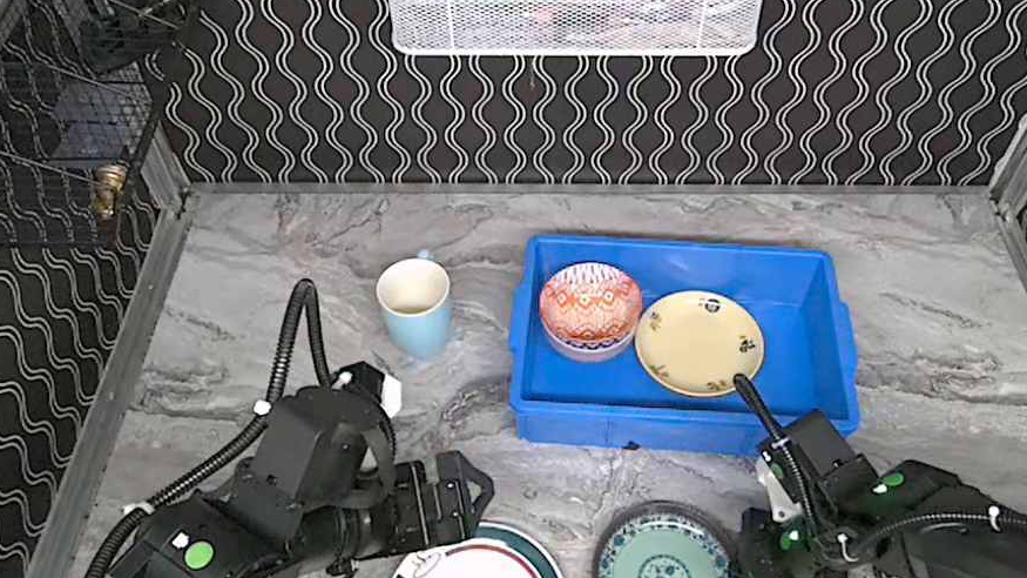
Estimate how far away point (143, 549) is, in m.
0.500
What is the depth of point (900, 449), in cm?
97.9
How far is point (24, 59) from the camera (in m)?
0.931
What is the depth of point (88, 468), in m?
1.008
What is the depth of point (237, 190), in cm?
125.1
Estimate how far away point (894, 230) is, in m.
1.185
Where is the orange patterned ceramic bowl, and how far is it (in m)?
(585, 304), 1.046 m
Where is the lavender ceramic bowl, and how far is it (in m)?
(575, 351), 0.978 m
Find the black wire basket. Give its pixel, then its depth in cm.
(45, 143), 95.6 cm
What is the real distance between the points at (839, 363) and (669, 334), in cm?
20.8
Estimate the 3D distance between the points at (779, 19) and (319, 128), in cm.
62.0
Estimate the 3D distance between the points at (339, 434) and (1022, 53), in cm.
98.2
